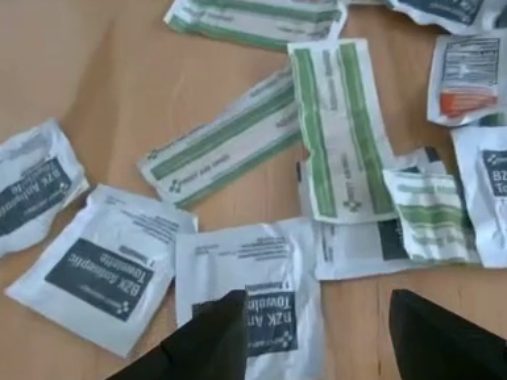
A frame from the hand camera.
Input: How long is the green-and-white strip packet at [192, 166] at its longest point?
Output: approximately 6.8 centimetres
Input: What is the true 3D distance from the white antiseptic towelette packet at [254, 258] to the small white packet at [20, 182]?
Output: approximately 11.0 centimetres
